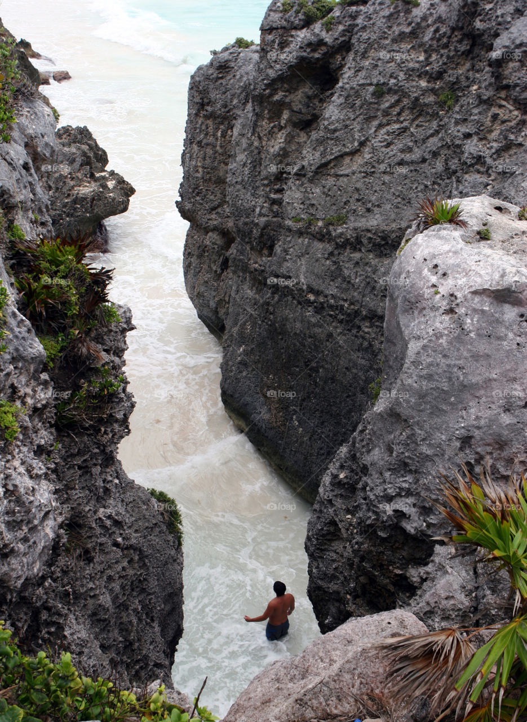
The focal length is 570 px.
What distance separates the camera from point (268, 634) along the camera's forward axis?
8500mm

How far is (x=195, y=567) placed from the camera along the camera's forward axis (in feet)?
31.7

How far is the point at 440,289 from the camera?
18.2 feet

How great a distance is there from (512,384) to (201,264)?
10.7m

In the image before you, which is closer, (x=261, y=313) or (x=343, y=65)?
(x=343, y=65)

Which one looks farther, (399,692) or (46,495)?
(46,495)

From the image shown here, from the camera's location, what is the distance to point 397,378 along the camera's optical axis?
234 inches

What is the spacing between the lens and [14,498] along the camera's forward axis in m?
4.46

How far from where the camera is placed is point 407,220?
28.6 feet

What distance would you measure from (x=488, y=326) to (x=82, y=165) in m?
16.4

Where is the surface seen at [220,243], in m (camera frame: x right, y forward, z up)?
(-1.06, 14.04, 2.90)

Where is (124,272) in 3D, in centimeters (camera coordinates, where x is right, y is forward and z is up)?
(-457, 1859, 289)

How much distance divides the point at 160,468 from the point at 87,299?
6324 millimetres

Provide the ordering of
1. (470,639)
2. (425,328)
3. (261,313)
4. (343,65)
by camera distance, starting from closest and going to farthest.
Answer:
(470,639)
(425,328)
(343,65)
(261,313)

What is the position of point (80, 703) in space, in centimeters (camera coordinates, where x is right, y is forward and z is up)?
(-113, 349, -210)

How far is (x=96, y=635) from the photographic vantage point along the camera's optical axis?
5.76 m

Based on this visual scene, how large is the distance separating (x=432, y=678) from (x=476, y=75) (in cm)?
779

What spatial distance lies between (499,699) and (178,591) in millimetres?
5103

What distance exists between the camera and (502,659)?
3486mm

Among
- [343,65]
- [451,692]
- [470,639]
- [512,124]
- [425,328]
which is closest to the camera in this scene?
[451,692]

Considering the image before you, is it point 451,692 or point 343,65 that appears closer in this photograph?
point 451,692

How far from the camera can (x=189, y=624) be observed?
29.0 ft

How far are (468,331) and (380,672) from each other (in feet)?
10.0
